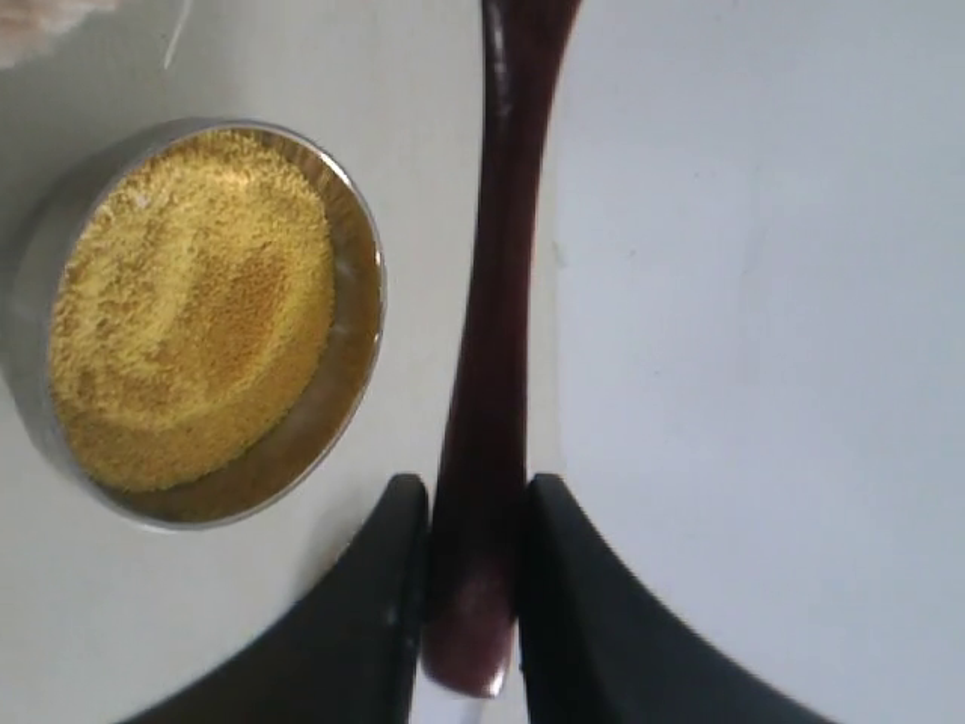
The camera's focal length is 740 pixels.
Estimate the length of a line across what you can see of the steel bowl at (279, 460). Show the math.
Real size ≈ 13.1 cm
Edges: (77, 480), (315, 145)
Apparent size = √((315 − 77)² + (480 − 145)²) = 411 px
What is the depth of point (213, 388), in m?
0.26
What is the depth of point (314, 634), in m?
0.07
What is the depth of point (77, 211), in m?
0.20
